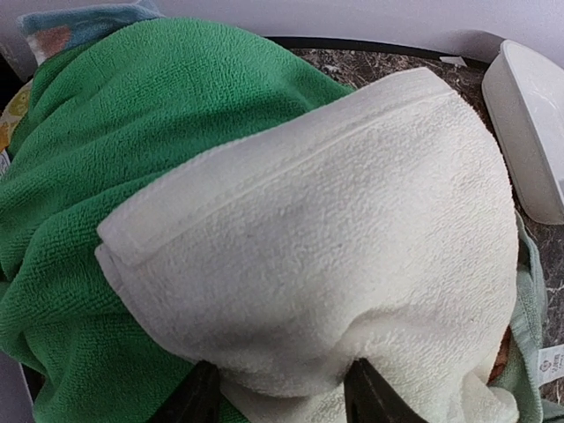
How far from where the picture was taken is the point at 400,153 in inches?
3.66

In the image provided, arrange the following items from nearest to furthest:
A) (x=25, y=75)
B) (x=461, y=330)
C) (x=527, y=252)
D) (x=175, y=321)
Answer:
1. (x=175, y=321)
2. (x=461, y=330)
3. (x=527, y=252)
4. (x=25, y=75)

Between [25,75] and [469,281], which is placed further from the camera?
[25,75]

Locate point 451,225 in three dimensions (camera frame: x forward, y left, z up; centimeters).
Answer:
(10.3, -6.8, -0.5)

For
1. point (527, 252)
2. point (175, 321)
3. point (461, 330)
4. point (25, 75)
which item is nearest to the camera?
point (175, 321)

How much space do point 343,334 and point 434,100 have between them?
93 millimetres

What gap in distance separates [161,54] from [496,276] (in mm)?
168

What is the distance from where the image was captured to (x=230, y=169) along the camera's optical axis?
8.5 cm

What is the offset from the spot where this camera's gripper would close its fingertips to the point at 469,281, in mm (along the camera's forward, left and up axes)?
(11, -77, 26)

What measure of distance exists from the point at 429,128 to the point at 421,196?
0.088ft

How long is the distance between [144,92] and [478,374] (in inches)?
8.08

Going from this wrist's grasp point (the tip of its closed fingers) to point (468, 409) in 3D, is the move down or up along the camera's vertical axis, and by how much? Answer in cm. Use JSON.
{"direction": "down", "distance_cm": 3.9}

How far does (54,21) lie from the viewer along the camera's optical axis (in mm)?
95

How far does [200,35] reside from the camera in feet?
0.333

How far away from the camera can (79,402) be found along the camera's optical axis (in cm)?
7.7

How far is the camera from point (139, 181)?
0.306 feet

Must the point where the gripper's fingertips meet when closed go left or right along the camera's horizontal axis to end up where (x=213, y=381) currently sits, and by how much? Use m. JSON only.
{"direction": "left", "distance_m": 0.021}

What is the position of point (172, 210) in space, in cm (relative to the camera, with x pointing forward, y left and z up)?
(8.2, 2.9, 0.1)

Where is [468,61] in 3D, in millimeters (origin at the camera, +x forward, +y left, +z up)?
(389, -323, 252)

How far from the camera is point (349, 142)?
9.1cm

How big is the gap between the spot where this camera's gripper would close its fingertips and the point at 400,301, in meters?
0.047

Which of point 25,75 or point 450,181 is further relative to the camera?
point 25,75

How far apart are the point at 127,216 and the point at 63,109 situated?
7.0cm

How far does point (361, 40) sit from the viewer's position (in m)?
0.335

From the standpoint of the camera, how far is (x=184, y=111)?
103 millimetres

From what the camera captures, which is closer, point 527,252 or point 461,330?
point 461,330
